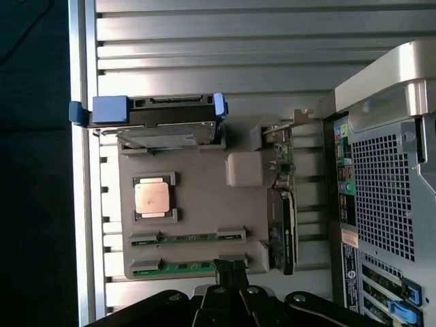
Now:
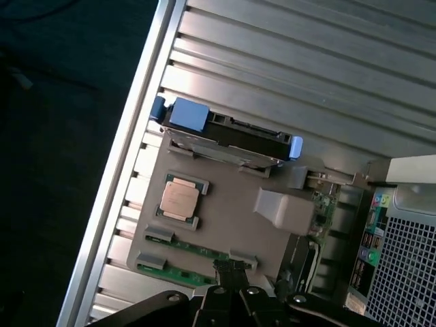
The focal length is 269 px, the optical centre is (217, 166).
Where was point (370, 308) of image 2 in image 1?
[362, 235]
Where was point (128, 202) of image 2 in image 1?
[107, 218]
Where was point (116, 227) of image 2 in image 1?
[104, 246]
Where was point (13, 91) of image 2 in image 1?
out of view
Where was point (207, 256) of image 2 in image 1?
[196, 241]
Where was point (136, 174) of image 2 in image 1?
[106, 188]
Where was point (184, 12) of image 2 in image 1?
[98, 20]
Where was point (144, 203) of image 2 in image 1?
[122, 213]
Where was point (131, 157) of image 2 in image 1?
[94, 174]
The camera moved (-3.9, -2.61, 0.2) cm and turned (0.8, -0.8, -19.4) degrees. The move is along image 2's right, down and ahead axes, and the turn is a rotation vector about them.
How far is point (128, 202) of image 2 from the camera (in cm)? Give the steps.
Same point in image 1: (107, 218)
Lens distortion: small
Without the rotation = (107, 218) rotated by (-0.8, 0.8, 19.4) degrees = (100, 183)
Disparity in x = 100 − 128 = -28 px
Pixels from centre = 100 − 217 = -117 px
Depth = (focal length × move right − pixels from centre × move ahead) ÷ disparity = (269 × (-3.9) − (-117) × 0.2) ÷ (-28) = (-1049.1 − (-23.4)) ÷ (-28) = -1025.7 ÷ (-28) = 36.6 cm
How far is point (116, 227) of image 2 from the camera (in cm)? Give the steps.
Same point in image 1: (104, 246)
Lens distortion: small
Without the rotation = (104, 246) rotated by (-0.8, 0.8, 19.4) degrees = (87, 208)
Disparity in x = 87 − 116 = -29 px
Pixels from centre = 87 − 217 = -130 px
Depth = (focal length × move right − pixels from centre × move ahead) ÷ disparity = (269 × (-3.9) − (-130) × 0.2) ÷ (-29) = (-1049.1 − (-26)) ÷ (-29) = -1023.1 ÷ (-29) = 35.3 cm
